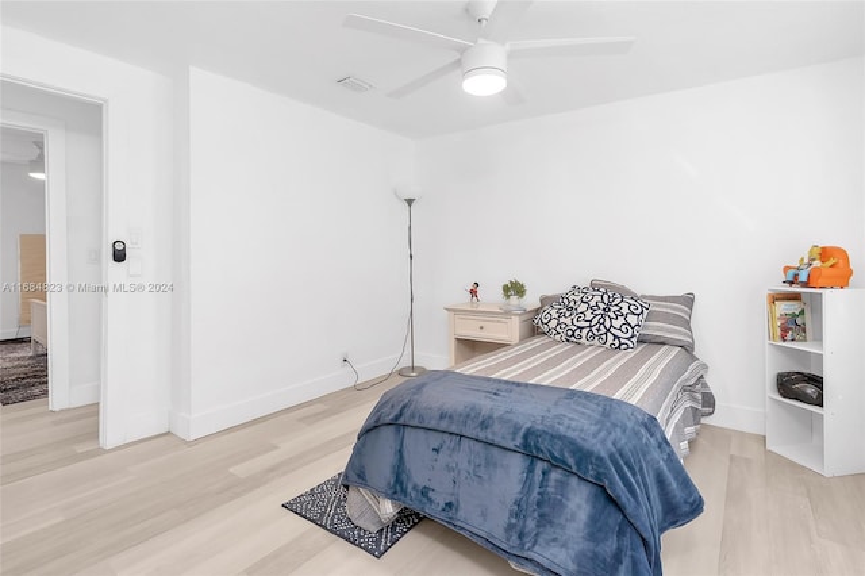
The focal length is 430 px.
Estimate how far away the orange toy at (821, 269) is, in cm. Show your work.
Opposite edges: (782, 269), (852, 269)
Actual size ≈ 38.5 cm
Size in pixels = 852 - 782 = 70 px
Depth = focal length · actual size / size in pixels = 430 · 38.5 / 70 = 236.5 cm
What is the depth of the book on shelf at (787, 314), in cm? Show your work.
Opposite edges: (786, 291), (786, 342)
Actual size ≈ 30.0 cm
Size in pixels = 342 - 291 = 51 px
Depth = focal length · actual size / size in pixels = 430 · 30.0 / 51 = 252.9 cm
